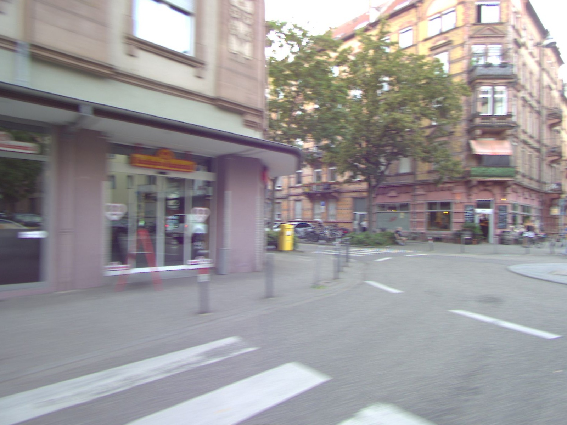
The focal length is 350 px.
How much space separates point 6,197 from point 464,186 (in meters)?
27.9

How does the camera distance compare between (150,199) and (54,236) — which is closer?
(54,236)

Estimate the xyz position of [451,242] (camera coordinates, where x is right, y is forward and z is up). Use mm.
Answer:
(10987, 23545, -1914)

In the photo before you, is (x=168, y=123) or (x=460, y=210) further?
(x=460, y=210)

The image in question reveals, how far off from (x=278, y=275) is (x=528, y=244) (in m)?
21.3

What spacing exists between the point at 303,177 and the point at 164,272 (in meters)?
30.4

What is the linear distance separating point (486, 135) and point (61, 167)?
27986 mm

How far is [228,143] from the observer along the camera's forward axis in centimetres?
808

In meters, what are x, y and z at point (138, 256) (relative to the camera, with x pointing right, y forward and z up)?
(-4.40, 10.34, -1.29)

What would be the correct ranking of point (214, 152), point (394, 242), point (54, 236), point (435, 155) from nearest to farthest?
point (54, 236) < point (214, 152) < point (435, 155) < point (394, 242)

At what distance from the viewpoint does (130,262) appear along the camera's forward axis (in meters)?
8.96

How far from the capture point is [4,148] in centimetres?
559

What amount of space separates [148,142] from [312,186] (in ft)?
97.1

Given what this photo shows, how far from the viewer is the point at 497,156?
25.5 metres

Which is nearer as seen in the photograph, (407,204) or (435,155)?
(435,155)

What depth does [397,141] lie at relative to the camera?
24511 mm

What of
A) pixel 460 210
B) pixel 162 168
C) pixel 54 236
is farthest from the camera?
pixel 460 210

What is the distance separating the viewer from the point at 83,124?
21.2ft

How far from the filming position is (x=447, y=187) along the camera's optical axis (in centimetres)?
2703

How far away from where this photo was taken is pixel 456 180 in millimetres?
26505

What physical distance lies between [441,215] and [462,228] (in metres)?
5.24

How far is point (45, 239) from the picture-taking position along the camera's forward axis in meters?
6.02

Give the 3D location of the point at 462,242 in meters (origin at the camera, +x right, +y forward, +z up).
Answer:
(11.84, 23.73, -1.90)
